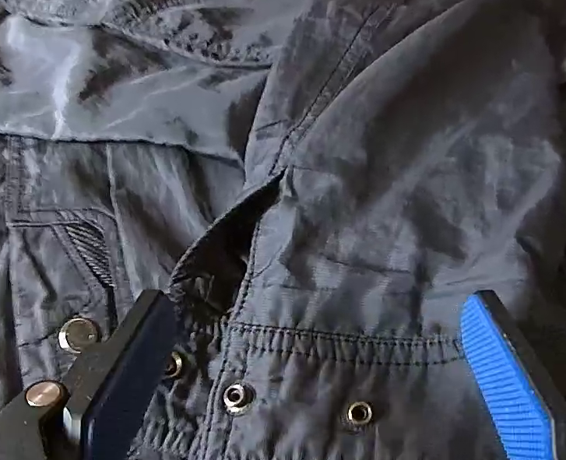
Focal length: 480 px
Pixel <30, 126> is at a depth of 21 cm.
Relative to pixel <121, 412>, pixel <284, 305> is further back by 7 cm.
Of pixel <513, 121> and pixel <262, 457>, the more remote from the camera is pixel <513, 121>.
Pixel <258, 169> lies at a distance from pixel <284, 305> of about 6 cm.
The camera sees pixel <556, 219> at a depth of 15 cm.
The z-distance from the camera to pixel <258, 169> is 19 cm.
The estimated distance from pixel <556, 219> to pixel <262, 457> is 13 cm.
